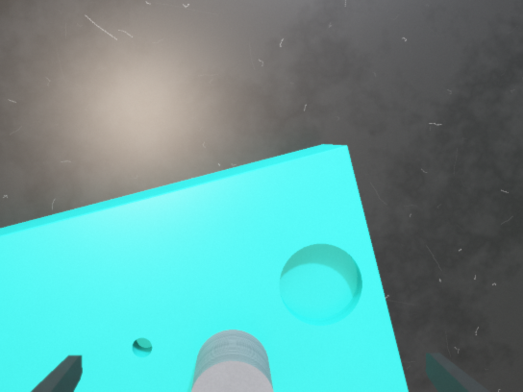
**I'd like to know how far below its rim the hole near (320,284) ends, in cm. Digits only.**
0.8

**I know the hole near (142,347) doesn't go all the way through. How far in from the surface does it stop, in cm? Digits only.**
1.0

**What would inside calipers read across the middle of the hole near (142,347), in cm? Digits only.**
0.9

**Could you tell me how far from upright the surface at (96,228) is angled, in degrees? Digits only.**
90

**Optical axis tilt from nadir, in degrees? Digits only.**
7

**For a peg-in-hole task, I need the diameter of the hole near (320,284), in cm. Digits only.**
3.5

